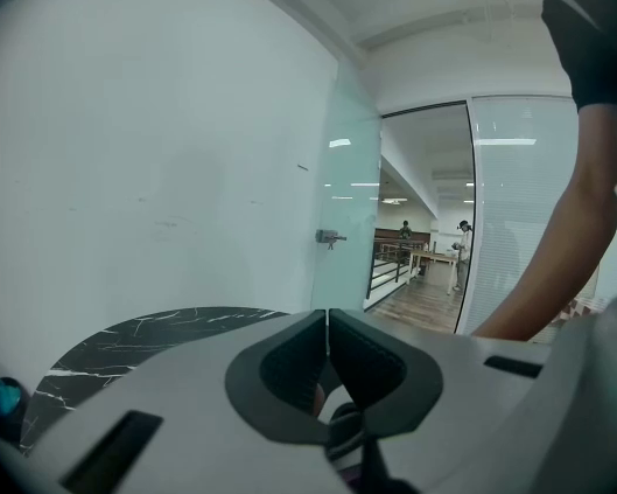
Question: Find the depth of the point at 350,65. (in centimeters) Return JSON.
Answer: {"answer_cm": 95.7}

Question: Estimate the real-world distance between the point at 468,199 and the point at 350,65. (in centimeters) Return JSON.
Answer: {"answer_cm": 329.6}

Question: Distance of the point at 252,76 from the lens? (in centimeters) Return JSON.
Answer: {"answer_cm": 59.9}

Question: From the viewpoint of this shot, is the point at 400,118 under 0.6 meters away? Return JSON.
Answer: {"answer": false}

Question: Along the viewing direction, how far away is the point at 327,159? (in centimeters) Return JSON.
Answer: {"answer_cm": 100.7}

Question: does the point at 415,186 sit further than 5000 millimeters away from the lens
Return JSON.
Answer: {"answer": false}

